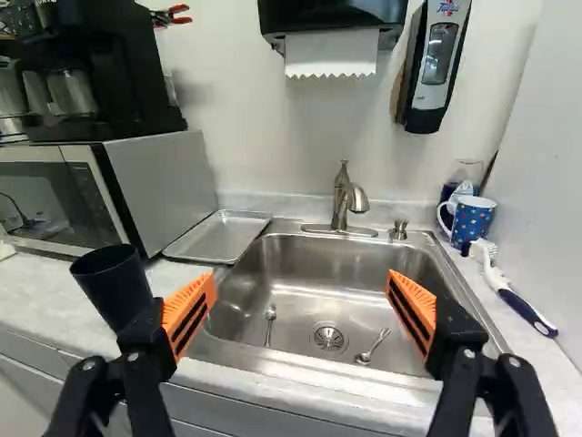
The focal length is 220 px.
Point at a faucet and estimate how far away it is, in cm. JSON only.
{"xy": [350, 196], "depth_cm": 50.3}
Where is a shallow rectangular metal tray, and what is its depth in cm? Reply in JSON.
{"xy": [223, 237], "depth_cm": 72.5}
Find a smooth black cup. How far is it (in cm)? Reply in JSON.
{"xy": [110, 273], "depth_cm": 32.0}
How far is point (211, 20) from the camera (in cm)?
63.1
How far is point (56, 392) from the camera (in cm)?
51.8
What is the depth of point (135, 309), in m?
0.369
